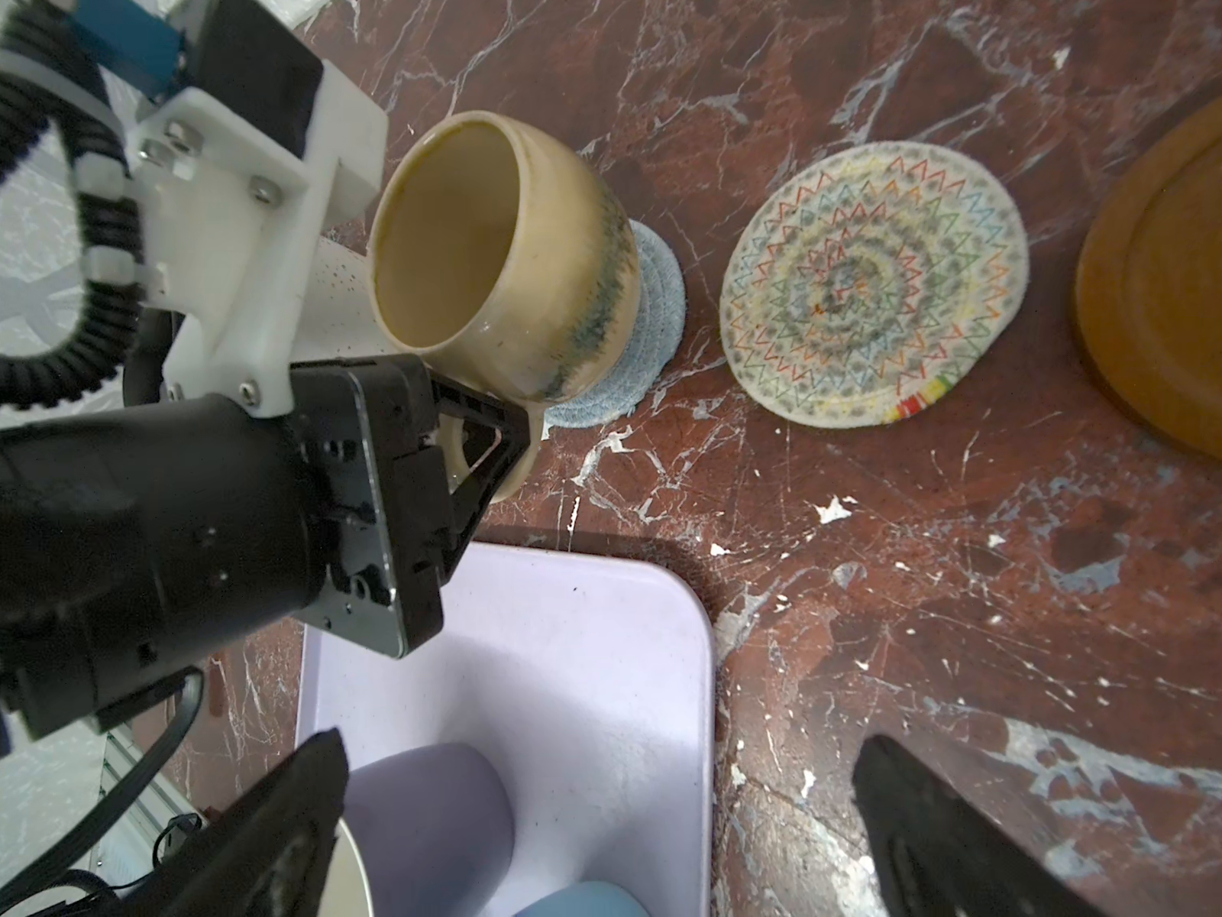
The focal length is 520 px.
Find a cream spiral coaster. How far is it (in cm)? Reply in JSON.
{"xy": [874, 286], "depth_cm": 19.9}
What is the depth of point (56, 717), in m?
0.094
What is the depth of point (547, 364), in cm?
19.1
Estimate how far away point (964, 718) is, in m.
0.178
